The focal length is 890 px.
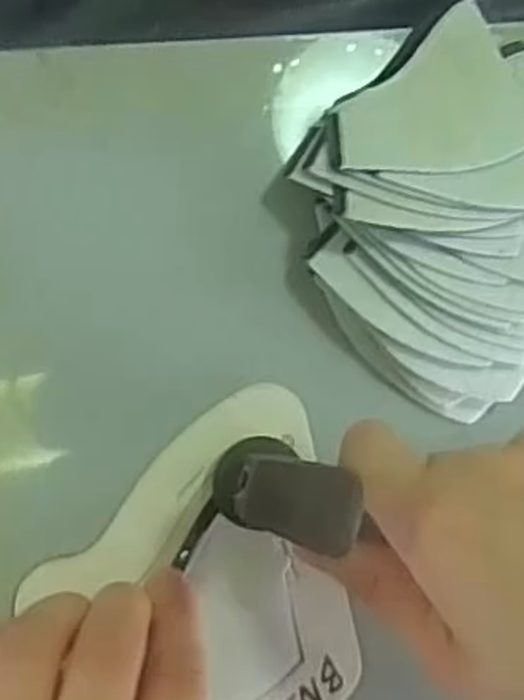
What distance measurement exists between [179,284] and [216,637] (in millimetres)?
117

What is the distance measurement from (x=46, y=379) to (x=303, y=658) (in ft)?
0.41

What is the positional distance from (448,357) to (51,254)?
13.7cm

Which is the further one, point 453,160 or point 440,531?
point 453,160

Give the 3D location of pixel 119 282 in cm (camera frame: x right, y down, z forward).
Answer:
(-4.8, -2.3, 29.4)

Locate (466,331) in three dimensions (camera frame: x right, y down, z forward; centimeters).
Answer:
(6.8, -0.6, 30.0)

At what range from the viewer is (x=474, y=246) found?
0.29 meters

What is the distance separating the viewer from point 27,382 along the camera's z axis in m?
0.29

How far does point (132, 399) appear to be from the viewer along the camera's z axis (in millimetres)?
293

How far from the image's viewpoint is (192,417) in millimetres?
296

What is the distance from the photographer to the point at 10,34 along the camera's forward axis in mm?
311

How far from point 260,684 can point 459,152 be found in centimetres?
18.6

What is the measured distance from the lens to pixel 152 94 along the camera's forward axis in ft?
0.98

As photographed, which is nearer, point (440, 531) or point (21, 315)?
point (440, 531)

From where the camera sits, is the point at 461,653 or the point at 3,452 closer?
the point at 461,653

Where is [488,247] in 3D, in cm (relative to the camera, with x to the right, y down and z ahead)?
(7.4, -3.4, 29.6)

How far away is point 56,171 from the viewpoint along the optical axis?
294 millimetres

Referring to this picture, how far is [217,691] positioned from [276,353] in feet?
0.37

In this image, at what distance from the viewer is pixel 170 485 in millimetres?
293

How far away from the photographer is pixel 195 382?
0.976 ft

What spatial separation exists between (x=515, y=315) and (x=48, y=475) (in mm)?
164
